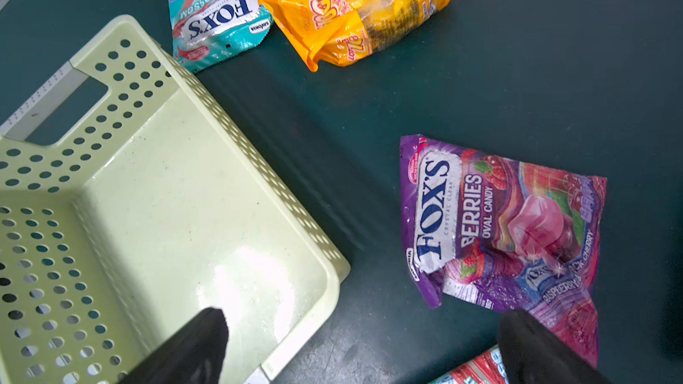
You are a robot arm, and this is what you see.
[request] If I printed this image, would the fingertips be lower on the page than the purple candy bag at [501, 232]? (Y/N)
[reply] Y.
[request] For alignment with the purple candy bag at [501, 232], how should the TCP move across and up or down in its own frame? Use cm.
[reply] Aligning the claw with the purple candy bag at [501, 232] in the gripper's frame takes 9.7 centimetres right and 3.9 centimetres down.
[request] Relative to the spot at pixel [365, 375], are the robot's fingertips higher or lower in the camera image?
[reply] In the camera image, the robot's fingertips appear higher than the spot at pixel [365, 375].
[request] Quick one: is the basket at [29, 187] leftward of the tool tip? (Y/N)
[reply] Y
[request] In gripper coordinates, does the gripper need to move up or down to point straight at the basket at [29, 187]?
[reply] In the gripper frame, pointing straight at the basket at [29, 187] requires the gripper to move down.
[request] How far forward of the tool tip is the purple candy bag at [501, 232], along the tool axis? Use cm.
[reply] The purple candy bag lies ahead of the gripper tips, along the gripper axis, by 9.4 centimetres.
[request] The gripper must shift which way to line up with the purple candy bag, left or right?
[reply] In this image, the purple candy bag sits on the gripper's right.
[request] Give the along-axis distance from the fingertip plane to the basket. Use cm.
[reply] Along where the gripper points, the separation between its tips and the basket is 18.0 centimetres.
